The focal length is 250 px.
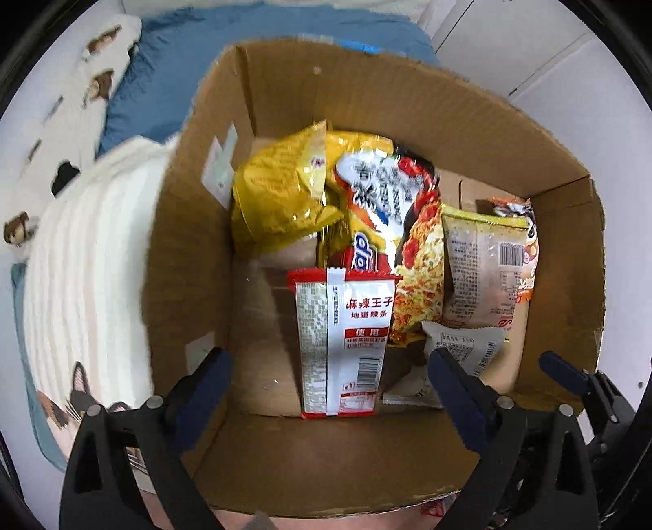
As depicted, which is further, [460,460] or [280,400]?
[280,400]

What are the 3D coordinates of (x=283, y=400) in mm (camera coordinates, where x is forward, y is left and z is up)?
(171, 31, -91)

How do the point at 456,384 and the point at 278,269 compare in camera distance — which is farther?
the point at 278,269

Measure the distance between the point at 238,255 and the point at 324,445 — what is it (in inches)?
5.60

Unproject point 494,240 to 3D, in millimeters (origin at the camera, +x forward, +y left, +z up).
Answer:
(163, -134, 30)

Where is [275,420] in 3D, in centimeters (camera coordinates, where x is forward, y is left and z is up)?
(16.4, 3.7, -10.6)

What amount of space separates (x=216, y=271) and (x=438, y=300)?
14.9 centimetres

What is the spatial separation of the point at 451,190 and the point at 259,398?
0.774 ft

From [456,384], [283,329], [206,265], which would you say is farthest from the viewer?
[283,329]

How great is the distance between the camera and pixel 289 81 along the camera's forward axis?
11.2 cm

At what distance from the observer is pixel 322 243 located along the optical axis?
0.167 meters

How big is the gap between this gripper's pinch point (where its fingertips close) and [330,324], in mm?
16

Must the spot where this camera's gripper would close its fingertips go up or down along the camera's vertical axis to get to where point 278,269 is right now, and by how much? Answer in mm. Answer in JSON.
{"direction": "up", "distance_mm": 41}

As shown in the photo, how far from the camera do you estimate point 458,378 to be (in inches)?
3.16

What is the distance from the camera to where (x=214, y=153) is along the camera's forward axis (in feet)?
0.377

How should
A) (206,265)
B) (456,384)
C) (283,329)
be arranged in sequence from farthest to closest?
(283,329), (206,265), (456,384)

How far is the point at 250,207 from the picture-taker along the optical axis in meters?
0.145

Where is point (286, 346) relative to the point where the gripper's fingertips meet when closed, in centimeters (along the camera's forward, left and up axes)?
(4.4, 2.7, -1.4)

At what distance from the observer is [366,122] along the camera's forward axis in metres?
0.150

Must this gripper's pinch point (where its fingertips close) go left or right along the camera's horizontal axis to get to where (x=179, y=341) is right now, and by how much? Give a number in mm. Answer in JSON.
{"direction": "left", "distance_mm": 66}

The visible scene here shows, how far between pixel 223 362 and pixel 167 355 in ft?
0.083

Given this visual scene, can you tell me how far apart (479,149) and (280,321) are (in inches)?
8.30

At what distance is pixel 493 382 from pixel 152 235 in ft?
0.949

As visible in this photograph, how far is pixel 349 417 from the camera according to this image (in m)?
0.175

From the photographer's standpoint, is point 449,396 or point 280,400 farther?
point 280,400

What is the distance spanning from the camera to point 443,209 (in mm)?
171

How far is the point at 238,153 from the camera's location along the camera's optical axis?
148mm
